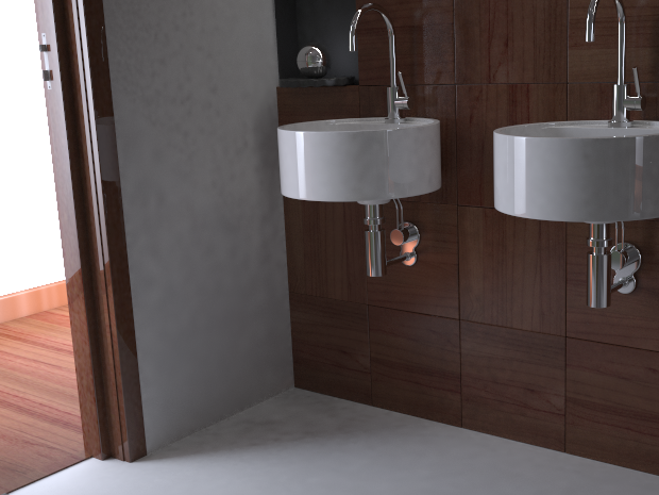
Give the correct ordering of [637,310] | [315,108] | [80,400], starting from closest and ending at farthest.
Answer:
[637,310] < [80,400] < [315,108]

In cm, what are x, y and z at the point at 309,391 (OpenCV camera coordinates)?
(-6, 46, 300)

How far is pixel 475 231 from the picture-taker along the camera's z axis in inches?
98.0

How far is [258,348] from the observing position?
2888 millimetres

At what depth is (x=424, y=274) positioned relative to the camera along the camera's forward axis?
8.59 ft

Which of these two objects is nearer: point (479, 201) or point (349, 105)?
point (479, 201)

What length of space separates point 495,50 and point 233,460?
4.15 feet

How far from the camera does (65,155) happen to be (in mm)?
2403

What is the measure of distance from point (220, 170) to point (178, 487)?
2.89ft

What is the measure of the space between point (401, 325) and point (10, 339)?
1.78 m

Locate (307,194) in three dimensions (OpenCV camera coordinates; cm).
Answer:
(-5, -13, 229)

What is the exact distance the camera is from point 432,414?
270 cm

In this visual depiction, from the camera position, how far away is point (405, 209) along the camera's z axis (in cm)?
262

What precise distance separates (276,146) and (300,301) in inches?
19.2

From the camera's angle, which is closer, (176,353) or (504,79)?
(504,79)

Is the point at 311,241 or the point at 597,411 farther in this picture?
the point at 311,241

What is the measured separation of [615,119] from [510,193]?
0.36 metres

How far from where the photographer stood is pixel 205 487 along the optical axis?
2371 millimetres

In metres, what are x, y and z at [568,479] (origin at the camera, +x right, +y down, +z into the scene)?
(0.59, 0.57, 2.30)

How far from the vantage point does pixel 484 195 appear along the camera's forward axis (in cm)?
245

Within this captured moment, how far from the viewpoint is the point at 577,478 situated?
2.30 m

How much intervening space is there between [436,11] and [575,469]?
122 centimetres

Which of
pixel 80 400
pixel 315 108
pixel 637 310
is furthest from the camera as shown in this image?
pixel 315 108
